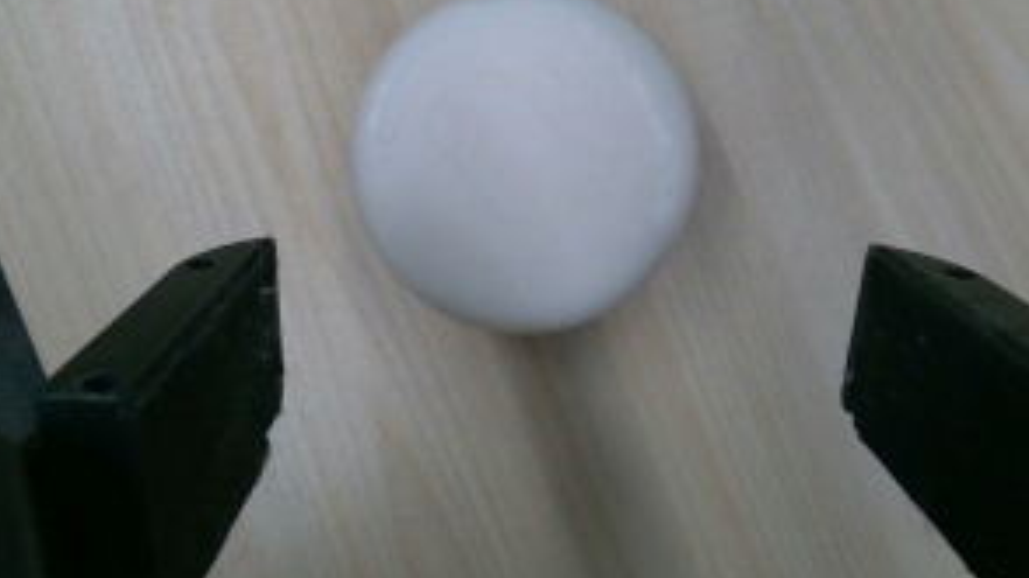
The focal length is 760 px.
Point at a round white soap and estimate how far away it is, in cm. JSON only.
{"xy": [523, 162], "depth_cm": 13.9}
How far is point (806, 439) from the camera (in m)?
0.172
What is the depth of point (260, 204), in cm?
17.3
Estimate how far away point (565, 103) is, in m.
0.139
